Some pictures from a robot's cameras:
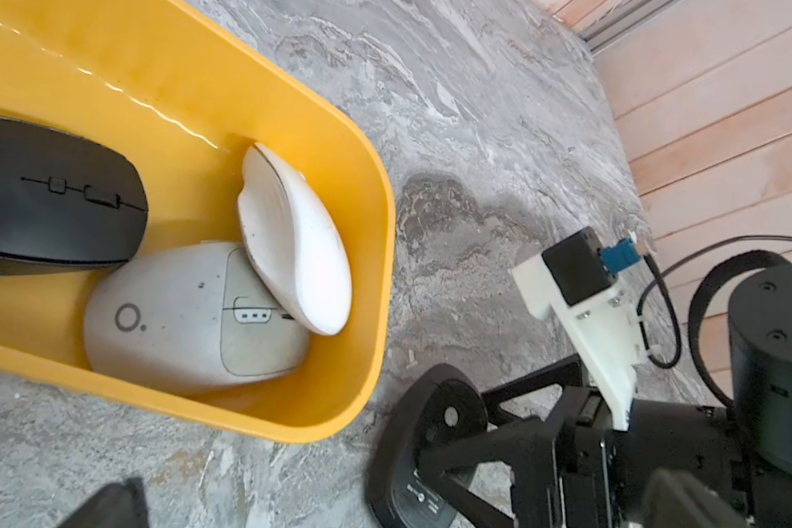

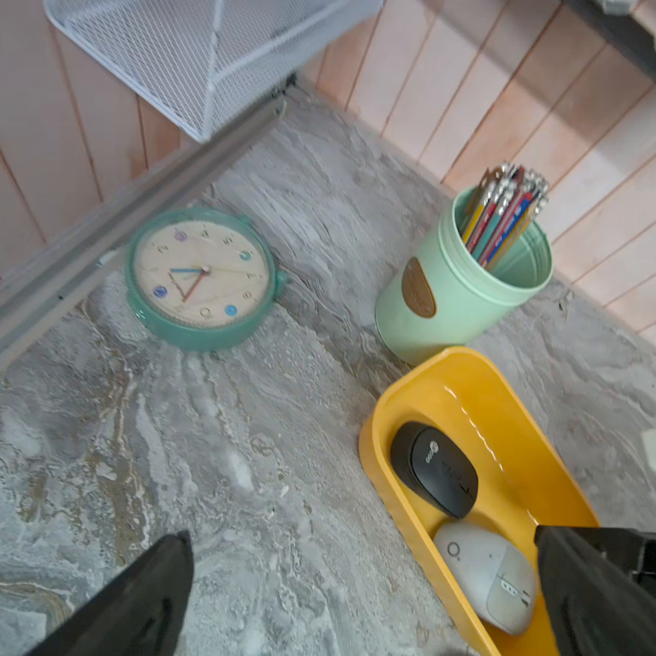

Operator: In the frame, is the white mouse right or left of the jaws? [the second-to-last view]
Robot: left
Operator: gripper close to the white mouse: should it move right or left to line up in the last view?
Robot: right
